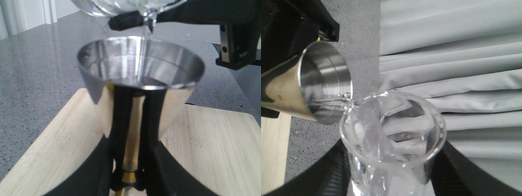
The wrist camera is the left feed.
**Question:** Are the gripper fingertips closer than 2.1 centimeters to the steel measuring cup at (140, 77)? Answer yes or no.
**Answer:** no

